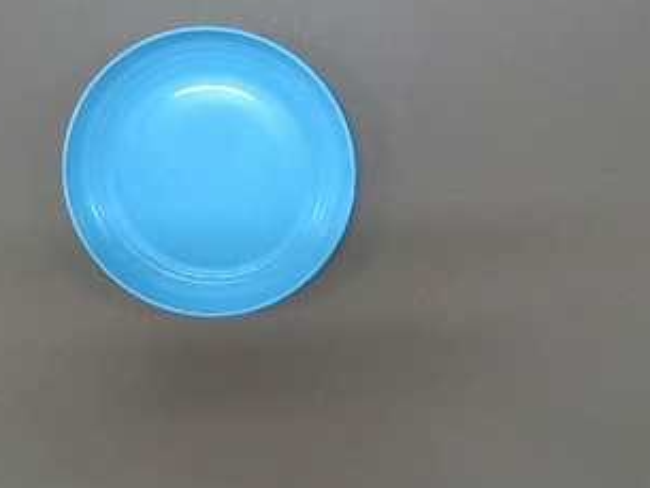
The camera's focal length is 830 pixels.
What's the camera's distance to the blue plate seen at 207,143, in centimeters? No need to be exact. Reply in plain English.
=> The depth of the blue plate seen at 207,143 is 57 centimeters.
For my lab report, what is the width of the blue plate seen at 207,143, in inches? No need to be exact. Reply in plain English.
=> The blue plate seen at 207,143 is roughly 8 inches across.
